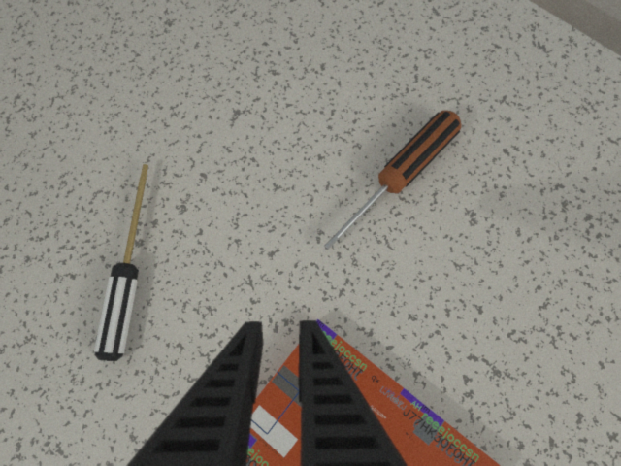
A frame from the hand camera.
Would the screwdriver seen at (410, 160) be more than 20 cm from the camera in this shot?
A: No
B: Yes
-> B
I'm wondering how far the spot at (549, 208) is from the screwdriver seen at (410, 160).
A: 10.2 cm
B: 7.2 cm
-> A
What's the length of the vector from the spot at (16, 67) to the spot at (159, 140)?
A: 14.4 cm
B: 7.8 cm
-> A
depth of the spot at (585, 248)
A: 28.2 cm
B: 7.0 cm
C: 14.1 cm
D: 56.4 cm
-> A
